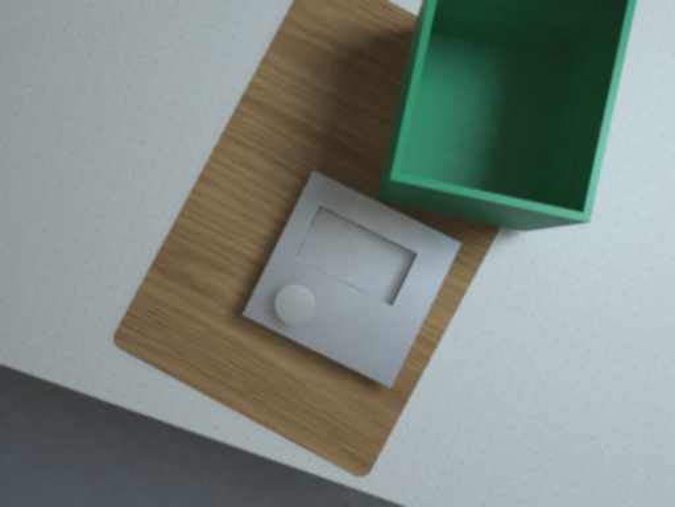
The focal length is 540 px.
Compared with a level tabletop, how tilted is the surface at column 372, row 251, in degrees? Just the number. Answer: 0
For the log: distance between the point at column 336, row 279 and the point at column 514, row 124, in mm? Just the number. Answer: 230
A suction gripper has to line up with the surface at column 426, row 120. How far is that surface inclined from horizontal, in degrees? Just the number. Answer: 0
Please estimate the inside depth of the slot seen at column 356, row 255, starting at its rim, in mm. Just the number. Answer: 13
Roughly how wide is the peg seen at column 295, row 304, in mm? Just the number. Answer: 38
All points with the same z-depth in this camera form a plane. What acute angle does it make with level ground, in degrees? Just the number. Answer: 0
